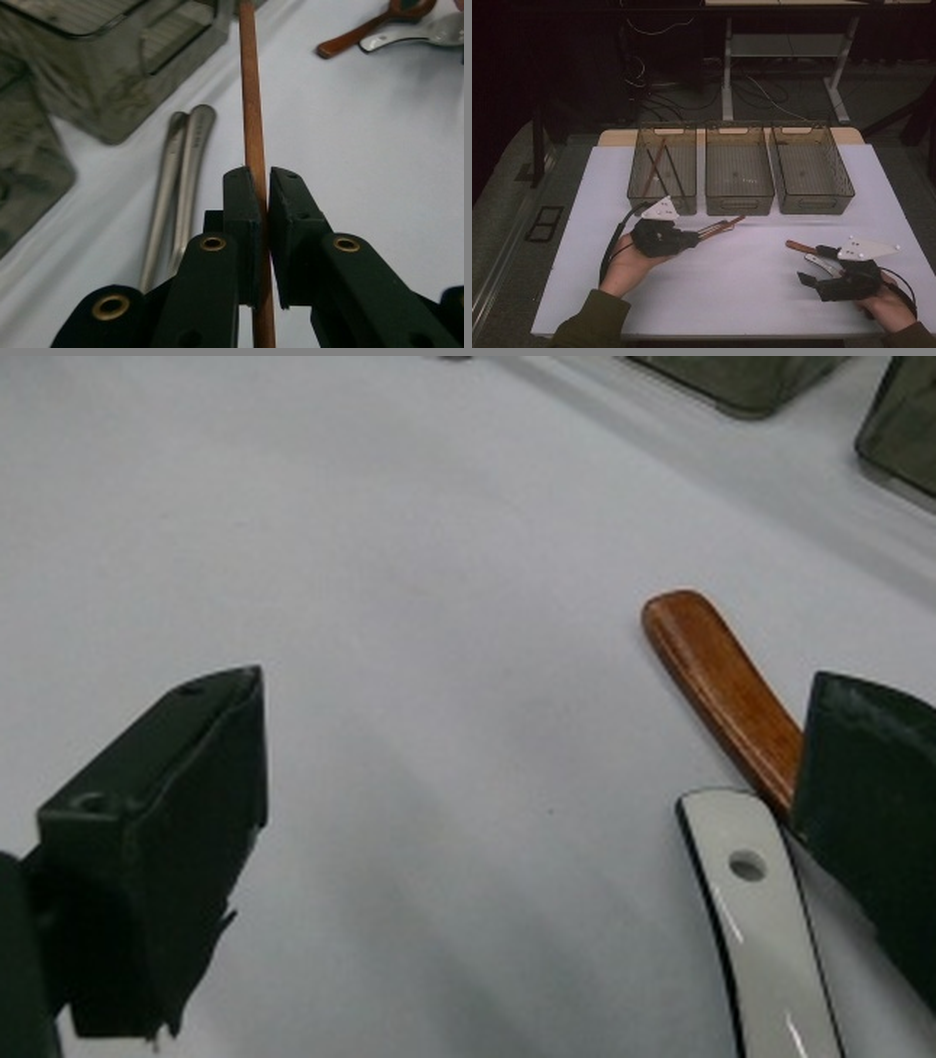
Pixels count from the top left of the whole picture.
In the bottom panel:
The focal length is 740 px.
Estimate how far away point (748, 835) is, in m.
0.128
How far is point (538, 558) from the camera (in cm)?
18.4
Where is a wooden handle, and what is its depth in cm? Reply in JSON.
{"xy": [728, 693], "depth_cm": 15.0}
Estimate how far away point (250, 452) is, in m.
0.219
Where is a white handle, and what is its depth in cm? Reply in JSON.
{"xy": [761, 927], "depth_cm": 11.4}
